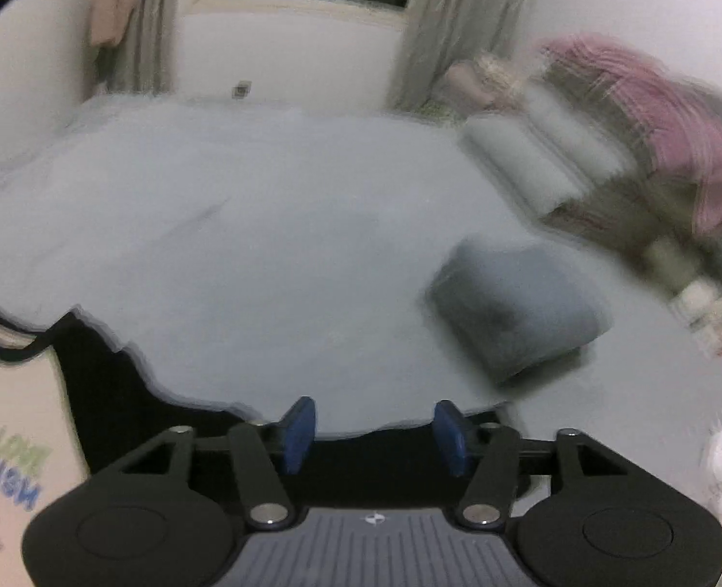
point (594, 580) distance from viewpoint - 3.0 centimeters.
farther from viewpoint point (634, 337) vs the folded grey blanket at (511, 310) - Point (634, 337).
range to point (647, 361) - 43.8 centimeters.
